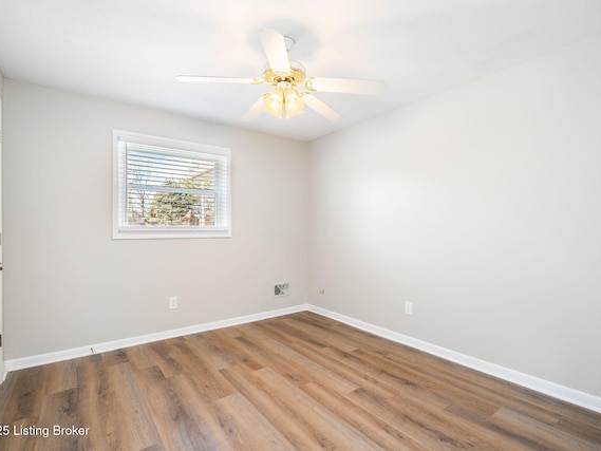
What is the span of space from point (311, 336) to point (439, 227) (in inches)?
66.7

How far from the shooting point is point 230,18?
183 centimetres

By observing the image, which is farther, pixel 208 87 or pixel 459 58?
pixel 208 87

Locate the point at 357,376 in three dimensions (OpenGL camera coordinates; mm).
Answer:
(442, -1164, -2411)

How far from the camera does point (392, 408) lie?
1.99 metres

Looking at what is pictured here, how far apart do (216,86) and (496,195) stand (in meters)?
2.43

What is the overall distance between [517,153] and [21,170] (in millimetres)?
3871

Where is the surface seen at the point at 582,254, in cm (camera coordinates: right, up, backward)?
(181, -18, -197)

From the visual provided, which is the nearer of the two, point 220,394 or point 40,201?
point 220,394

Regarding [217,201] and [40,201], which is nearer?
[40,201]

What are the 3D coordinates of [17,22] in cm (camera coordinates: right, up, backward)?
(-167, 120, -190)

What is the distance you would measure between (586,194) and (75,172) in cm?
392

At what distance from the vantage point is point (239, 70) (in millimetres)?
2417

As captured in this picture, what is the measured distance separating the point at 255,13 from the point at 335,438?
240cm

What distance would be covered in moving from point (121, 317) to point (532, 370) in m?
3.45

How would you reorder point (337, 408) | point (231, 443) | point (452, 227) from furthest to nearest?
1. point (452, 227)
2. point (337, 408)
3. point (231, 443)

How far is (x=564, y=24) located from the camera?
1.82m

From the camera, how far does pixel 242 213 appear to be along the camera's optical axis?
150 inches

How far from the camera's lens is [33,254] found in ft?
8.70

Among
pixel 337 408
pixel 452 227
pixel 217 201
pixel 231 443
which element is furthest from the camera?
pixel 217 201

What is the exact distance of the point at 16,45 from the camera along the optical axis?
2.13 metres

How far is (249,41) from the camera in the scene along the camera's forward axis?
6.72 ft

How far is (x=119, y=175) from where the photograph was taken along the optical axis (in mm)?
3040
